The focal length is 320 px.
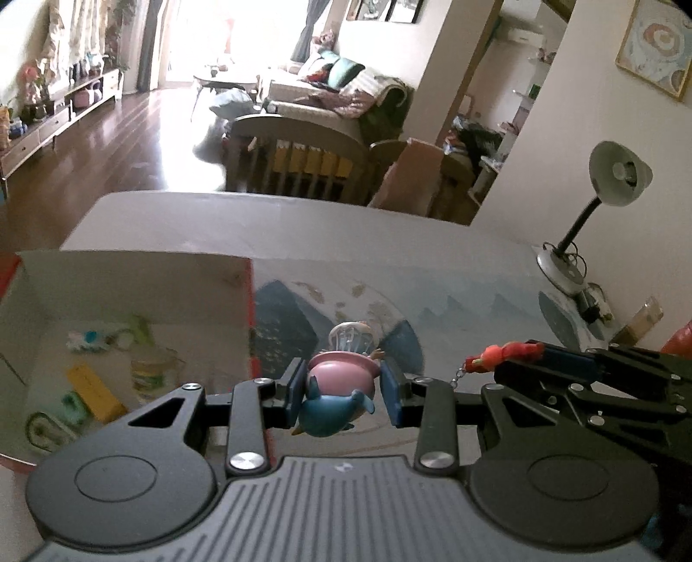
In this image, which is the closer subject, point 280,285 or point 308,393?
point 308,393

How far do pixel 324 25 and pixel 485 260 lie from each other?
4549mm

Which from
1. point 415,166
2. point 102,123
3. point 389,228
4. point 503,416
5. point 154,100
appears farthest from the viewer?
point 154,100

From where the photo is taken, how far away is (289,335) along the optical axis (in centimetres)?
39.4

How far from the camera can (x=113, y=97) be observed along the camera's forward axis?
281.7cm

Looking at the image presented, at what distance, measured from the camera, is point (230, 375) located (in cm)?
32.7

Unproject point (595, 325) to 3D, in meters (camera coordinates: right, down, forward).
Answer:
(0.653, 0.096, 0.647)

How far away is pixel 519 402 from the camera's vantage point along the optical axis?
0.086 meters

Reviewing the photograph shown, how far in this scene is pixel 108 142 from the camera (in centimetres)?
211.1

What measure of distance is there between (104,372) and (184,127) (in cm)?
313.7

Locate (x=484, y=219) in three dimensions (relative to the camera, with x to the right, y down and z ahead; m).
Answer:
(0.635, -0.309, 1.339)

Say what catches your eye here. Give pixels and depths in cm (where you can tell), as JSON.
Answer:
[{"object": "charm", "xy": [504, 352], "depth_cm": 16.4}, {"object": "yellow block", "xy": [93, 391], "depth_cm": 22.9}, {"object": "small bottle", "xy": [149, 372], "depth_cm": 22.5}, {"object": "desk lamp", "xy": [614, 177]}, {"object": "patterned table mat", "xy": [454, 316], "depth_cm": 50.6}]

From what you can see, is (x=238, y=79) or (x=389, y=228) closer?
(x=389, y=228)

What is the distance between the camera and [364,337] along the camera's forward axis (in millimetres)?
180

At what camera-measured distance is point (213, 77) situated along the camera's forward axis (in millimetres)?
2534

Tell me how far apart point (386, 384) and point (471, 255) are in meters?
0.601

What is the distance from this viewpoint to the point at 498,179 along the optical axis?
123.8cm

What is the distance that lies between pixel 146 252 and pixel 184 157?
2.404 meters
